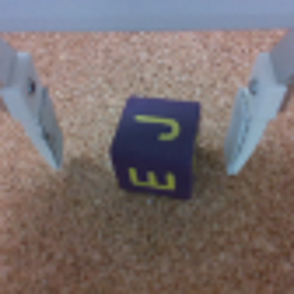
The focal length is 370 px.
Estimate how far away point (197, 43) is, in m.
0.231
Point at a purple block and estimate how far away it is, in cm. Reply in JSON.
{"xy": [152, 152], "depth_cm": 15.3}
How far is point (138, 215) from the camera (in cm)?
16.6
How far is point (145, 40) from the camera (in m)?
0.238
